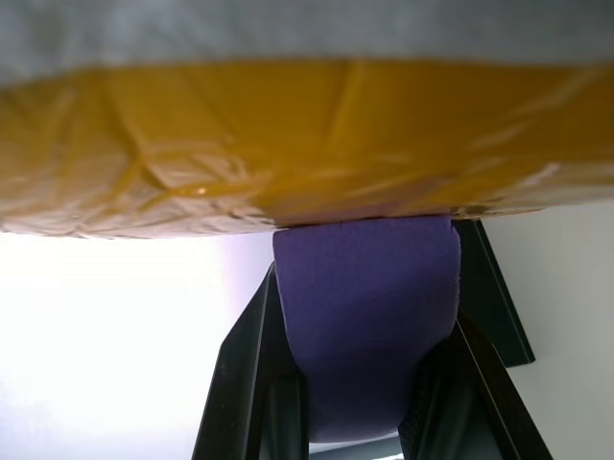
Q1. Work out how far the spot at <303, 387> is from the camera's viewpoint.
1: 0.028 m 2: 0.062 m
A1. 2

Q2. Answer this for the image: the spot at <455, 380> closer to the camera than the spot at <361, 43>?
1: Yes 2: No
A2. 2

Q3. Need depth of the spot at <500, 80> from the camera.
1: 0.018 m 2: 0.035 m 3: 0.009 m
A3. 2

